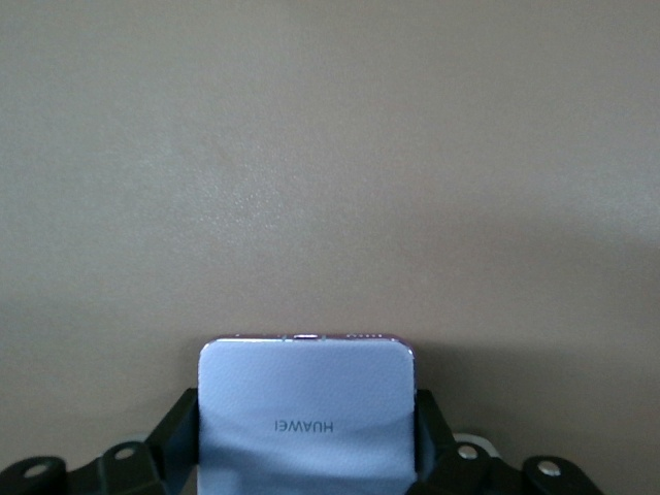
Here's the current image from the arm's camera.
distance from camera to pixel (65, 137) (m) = 0.153
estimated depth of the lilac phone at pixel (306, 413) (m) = 0.129
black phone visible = NO
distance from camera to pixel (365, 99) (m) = 0.159
